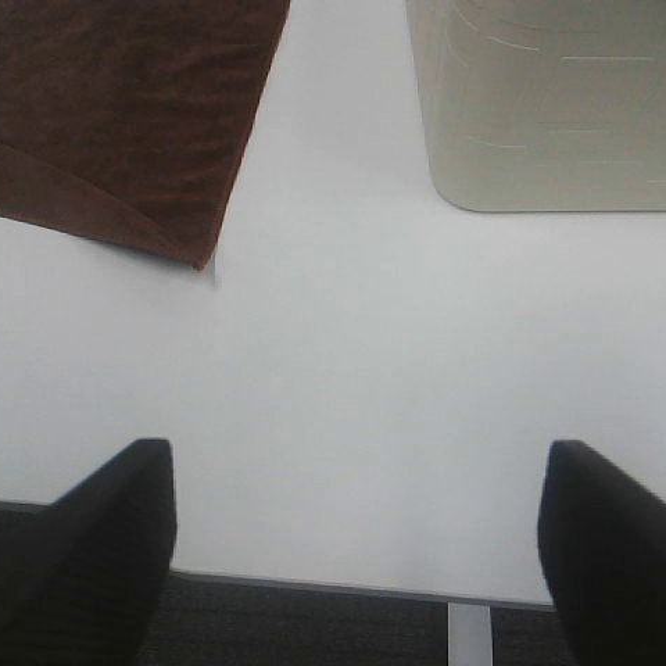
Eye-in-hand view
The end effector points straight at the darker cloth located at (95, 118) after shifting 6.7 inches to the left and 1.0 inches up.
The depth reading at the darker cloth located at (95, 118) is 18.6 inches.
